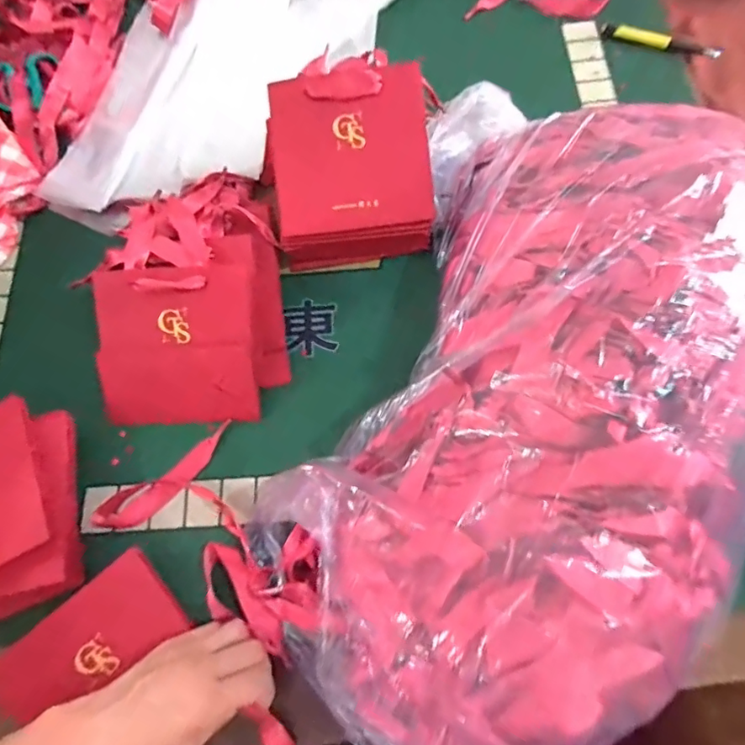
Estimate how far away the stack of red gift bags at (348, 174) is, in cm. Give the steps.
Edge pixels: (348, 58), (348, 265)
Real size ≈ 20.1 cm
Size in pixels = 265 - 58 = 207 px
Focal length ≈ 520 px
Distance from the camera = focal length × real size / size in pixels = 520 × 20.1 / 207 = 50.5 cm
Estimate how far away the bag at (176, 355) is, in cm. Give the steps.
Edge pixels: (98, 342), (253, 342)
Real size ≈ 14.0 cm
Size in pixels = 253 - 98 = 155 px
Distance from the camera = focal length × real size / size in pixels = 520 × 14.0 / 155 = 47.0 cm
